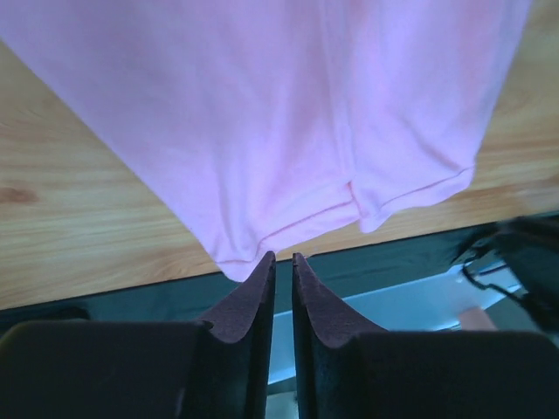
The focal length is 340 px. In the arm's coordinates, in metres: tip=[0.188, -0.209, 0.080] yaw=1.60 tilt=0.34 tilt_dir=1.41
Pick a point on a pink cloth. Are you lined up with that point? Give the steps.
Pink cloth: pixel (282, 121)
Going straight down, the gripper lands at: (243, 154)
Offset right in the picture ≈ 0.022 m
Offset up in the picture ≈ 0.016 m
Picture right, in the arm's axes = (cos(yaw), sin(yaw)) = (cos(1.60), sin(1.60)) = (-0.029, 1.000)
Picture up, in the arm's axes = (-sin(yaw), cos(yaw)) = (-1.000, -0.029)
Move = offset right × picture right + offset up × picture up = 0.022 × (-0.029, 1.000) + 0.016 × (-1.000, -0.029) = (-0.017, 0.022) m
New position = tip + move = (0.188, -0.209) + (-0.017, 0.022) = (0.171, -0.187) m
Length of the move = √((-0.017)² + 0.022²) = 0.028 m
Lined up (within 0.02 m)? 0.028 ≥ 0.02, so no
